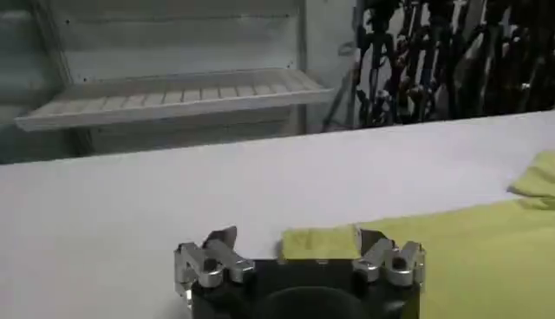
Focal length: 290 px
camera distance the point at (x=94, y=14) minus the shirt at (x=468, y=250): 73 cm
camera depth of the point at (x=88, y=76): 105 cm
the point at (x=397, y=233) range from camera: 27 cm
the point at (x=73, y=257)/the point at (x=59, y=73) farther from lens: the point at (x=59, y=73)
real distance the shirt at (x=468, y=250) to the point at (x=88, y=76): 125 cm
viewer distance to the point at (x=13, y=195): 34 cm
measured distance the point at (x=73, y=257) to the point at (x=94, y=14): 104 cm
real distance the point at (x=96, y=139) to the point at (x=13, y=195): 91 cm
